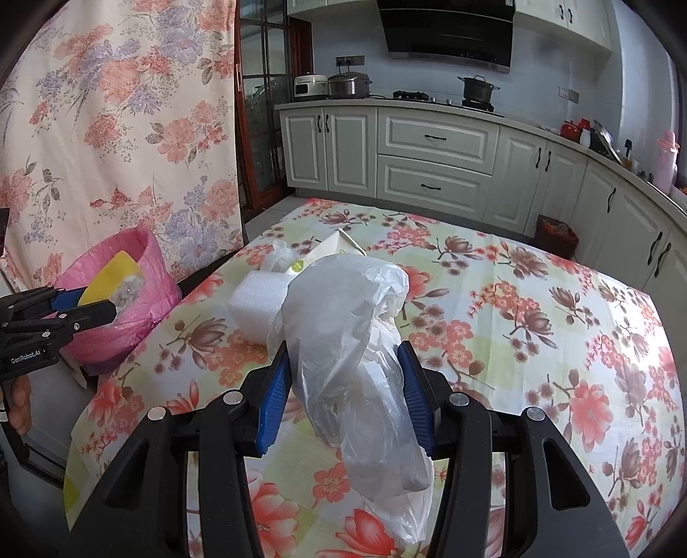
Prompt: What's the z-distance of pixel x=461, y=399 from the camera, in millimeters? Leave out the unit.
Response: 73

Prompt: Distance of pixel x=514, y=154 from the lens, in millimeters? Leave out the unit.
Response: 1145

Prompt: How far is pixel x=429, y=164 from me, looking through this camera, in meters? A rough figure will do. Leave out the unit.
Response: 1.44

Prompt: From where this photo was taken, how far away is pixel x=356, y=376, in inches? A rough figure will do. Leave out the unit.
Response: 4

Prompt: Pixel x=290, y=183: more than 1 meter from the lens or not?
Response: Yes.

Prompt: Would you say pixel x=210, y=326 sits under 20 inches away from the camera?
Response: Yes.

